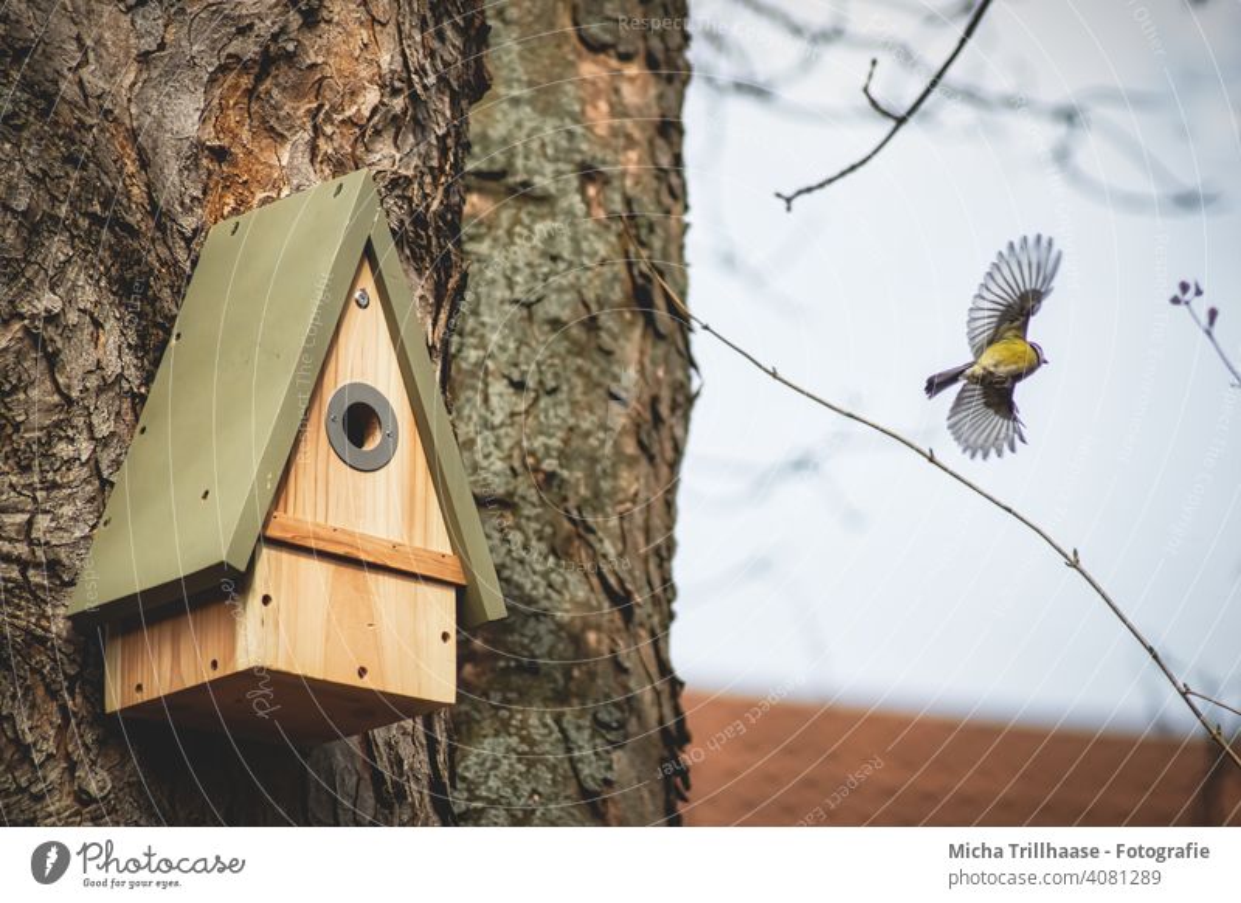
How long would the flying bird be if I held it up to a ruler? 0.15 m
Set the gripper width for the birdhouse: how wide is it? 0.23 m
In this image, is the green birdhouse roof seen at x=261, y=407 narrower than 0.5 m? Answer yes or no. yes
Quick one: is the metal ring around hole seen at x=342, y=436 under 0.03 m wide? Answer yes or no. no
If you measured the birdhouse with a tape, what would you get along its longest side? 0.35 m
What's the camera depth reading for the green birdhouse roof seen at x=261, y=407? 1.44 m
